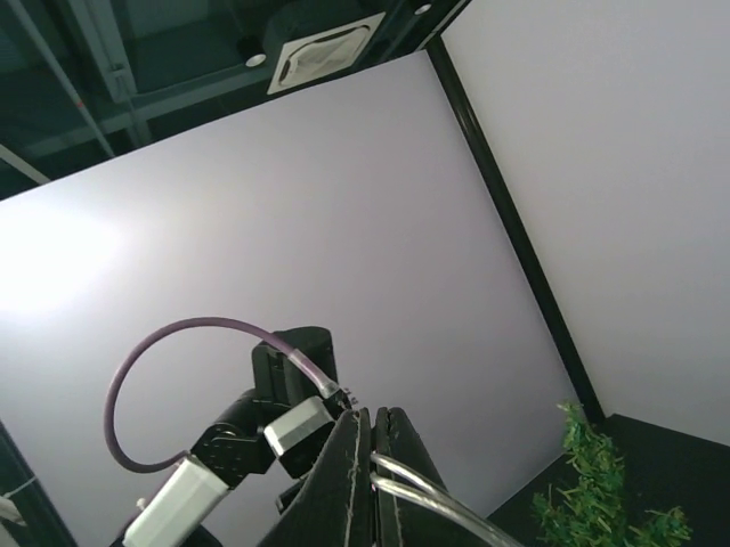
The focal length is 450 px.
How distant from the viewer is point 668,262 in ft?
2.416

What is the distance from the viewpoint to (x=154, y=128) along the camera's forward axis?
12.350 feet

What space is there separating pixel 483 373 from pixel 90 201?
0.831m

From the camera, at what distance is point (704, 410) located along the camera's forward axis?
2.668 ft

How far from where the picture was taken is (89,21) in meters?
2.812

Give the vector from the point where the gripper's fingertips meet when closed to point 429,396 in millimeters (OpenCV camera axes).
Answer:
(141, 220, 838)

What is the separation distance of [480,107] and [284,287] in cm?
56.6

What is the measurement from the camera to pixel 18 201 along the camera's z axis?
70.6 centimetres

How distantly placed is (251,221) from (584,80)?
61.6cm

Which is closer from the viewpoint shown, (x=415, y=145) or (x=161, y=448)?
(x=161, y=448)

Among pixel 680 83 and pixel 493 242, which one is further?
pixel 493 242

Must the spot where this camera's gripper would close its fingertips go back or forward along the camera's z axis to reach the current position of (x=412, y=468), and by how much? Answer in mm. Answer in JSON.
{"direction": "back", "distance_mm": 31}

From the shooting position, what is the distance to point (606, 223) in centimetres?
80.9

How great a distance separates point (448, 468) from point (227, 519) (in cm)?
45.1

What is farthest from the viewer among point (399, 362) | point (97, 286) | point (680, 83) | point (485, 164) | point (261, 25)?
point (261, 25)

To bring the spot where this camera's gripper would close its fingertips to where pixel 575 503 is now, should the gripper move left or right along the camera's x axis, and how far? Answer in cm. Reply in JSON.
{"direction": "right", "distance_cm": 14.2}

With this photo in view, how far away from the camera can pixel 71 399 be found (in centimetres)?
71.9

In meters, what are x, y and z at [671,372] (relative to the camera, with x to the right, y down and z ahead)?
(0.587, 0.184, 0.834)

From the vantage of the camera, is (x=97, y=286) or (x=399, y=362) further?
(x=399, y=362)

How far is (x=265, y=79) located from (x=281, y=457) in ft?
13.538

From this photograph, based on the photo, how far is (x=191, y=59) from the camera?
3547mm

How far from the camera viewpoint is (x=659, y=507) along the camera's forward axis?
74.6 centimetres

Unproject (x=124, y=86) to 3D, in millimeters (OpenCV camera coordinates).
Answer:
(-1805, -1448, 3385)

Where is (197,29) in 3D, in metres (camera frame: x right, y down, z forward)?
(-1.299, -1.966, 3.532)

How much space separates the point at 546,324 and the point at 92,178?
976 mm

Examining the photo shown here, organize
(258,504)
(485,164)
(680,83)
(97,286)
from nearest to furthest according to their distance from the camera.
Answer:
1. (680,83)
2. (97,286)
3. (258,504)
4. (485,164)

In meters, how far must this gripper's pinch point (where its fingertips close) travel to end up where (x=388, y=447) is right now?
0.024
